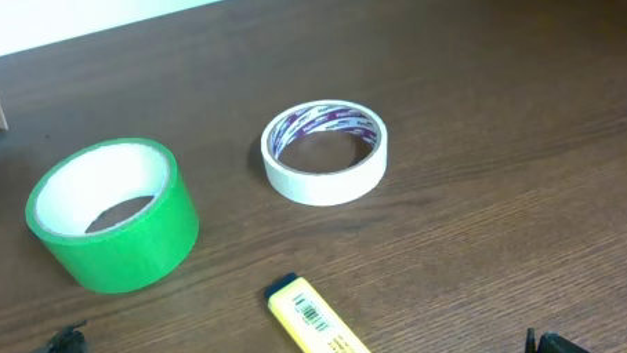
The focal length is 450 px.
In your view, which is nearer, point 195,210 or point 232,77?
point 195,210

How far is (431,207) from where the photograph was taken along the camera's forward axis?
0.297m

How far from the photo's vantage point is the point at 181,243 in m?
0.278

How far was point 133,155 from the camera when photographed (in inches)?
11.81

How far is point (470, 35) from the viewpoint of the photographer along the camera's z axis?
0.459m

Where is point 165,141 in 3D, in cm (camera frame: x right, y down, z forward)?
(-12.4, -2.9, 37.6)

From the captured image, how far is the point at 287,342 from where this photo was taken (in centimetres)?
23.7

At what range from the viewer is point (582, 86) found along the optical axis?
1.249 feet

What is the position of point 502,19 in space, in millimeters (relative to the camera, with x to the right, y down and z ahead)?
(199, -165, 477)

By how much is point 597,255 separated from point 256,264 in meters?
0.202

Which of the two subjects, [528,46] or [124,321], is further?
[528,46]

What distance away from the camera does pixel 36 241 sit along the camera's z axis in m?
0.307

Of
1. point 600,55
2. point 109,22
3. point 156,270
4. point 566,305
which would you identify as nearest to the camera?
point 566,305

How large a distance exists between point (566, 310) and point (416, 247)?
0.284 feet

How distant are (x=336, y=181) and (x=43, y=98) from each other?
332 millimetres

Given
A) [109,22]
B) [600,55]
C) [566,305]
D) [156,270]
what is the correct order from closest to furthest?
1. [566,305]
2. [156,270]
3. [600,55]
4. [109,22]

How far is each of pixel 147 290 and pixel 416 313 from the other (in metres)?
0.160

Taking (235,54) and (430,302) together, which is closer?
(430,302)

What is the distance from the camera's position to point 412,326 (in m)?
0.238

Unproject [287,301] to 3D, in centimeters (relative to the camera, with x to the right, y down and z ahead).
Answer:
(-1.4, 6.7, 23.8)

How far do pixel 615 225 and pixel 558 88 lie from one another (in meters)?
0.151

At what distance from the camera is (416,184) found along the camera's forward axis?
314mm

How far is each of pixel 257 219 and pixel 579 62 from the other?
0.324m
